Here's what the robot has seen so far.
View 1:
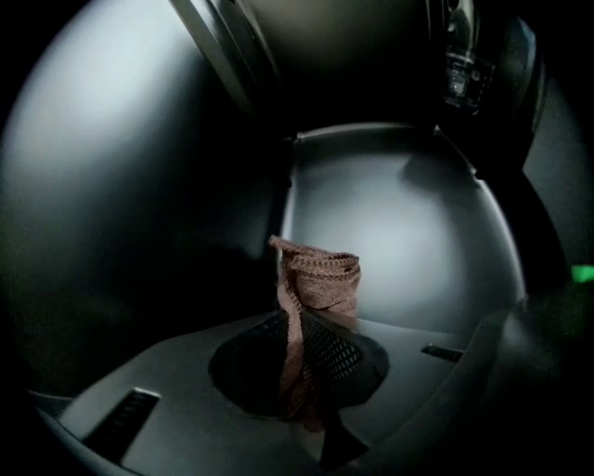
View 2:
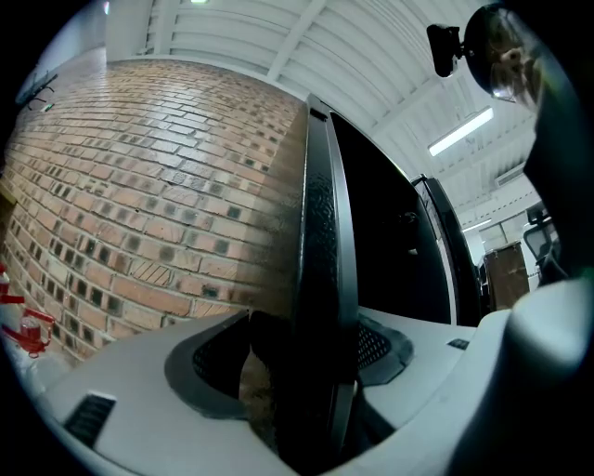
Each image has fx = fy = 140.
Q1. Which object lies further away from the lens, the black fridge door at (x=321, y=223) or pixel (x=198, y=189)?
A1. Pixel (x=198, y=189).

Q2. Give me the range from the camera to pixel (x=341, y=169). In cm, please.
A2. 10.8 centimeters.

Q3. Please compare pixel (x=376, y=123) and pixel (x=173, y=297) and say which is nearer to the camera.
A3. Pixel (x=173, y=297).

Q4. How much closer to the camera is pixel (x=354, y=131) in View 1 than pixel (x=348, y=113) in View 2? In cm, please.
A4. 121.0 centimeters.

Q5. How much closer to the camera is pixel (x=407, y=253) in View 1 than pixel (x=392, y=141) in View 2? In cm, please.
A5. 147.3 centimeters.

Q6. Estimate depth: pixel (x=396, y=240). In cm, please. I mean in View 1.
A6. 13.3 centimeters.

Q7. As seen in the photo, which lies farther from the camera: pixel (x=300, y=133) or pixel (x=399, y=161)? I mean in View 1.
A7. Pixel (x=300, y=133).

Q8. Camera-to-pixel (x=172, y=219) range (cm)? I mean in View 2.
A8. 31.9 centimeters.

